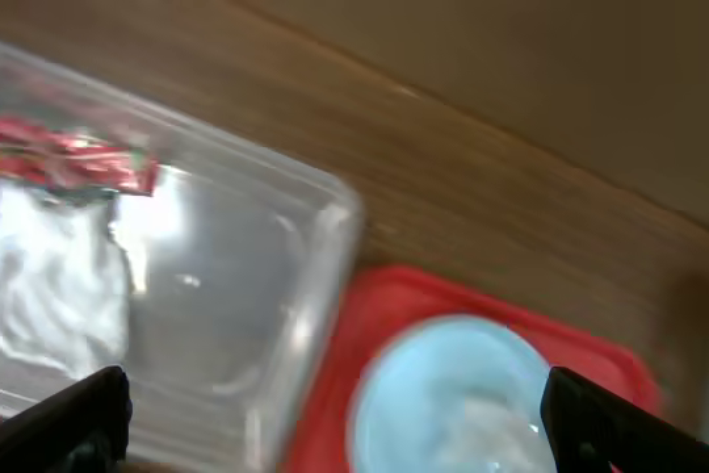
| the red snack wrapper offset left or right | 8.4 in to the left |
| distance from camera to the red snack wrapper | 12.3 in |
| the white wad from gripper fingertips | 11.6 in |
